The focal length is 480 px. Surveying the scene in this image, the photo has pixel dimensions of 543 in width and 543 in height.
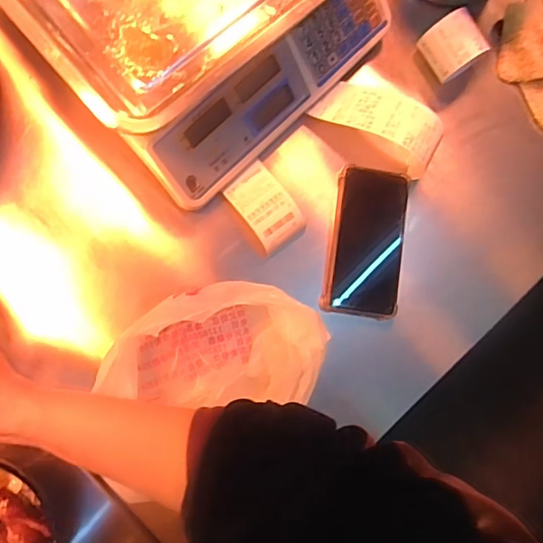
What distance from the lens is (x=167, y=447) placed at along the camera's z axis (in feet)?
1.055

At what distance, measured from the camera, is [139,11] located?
0.461m

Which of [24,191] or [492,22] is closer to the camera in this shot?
[24,191]

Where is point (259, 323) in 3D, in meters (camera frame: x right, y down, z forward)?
(-0.017, 0.061, 0.548)

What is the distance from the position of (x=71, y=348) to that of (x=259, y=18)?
0.395 metres

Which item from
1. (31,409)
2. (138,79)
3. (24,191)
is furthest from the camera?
(24,191)

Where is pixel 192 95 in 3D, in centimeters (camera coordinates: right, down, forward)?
(-7.6, -16.4, 45.8)

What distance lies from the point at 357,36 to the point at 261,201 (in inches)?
8.59

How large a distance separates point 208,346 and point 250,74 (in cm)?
28.8

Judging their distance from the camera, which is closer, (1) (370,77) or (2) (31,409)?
(2) (31,409)

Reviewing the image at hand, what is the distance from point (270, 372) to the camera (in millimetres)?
530

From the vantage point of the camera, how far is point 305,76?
0.544 m

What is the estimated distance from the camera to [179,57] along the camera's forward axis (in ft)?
1.512

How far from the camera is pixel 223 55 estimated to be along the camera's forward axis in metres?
0.469

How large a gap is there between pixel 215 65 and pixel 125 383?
31.5 centimetres

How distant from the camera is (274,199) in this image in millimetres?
538

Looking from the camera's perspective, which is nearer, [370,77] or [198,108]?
[198,108]

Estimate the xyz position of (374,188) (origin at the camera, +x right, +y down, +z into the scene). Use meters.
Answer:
(0.117, -0.096, 0.586)

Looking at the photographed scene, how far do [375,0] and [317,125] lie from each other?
0.146 m

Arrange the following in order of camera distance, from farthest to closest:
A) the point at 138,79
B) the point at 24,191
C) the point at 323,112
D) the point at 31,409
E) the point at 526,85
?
the point at 526,85 > the point at 323,112 > the point at 24,191 > the point at 138,79 > the point at 31,409

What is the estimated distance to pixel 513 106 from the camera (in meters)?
0.639

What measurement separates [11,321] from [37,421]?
23.2 centimetres

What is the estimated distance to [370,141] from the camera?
60.3 cm
